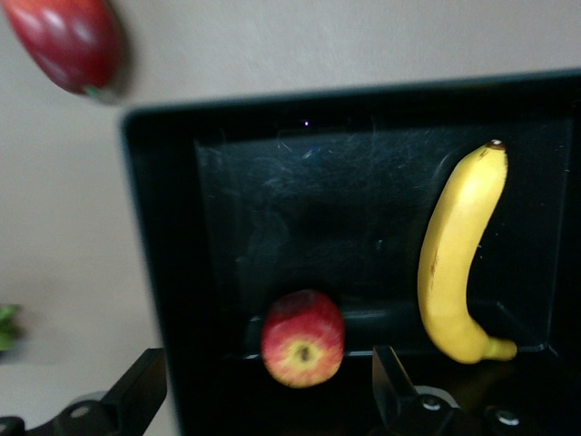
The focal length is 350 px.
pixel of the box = (163, 273)
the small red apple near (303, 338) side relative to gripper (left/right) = right
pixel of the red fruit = (67, 41)
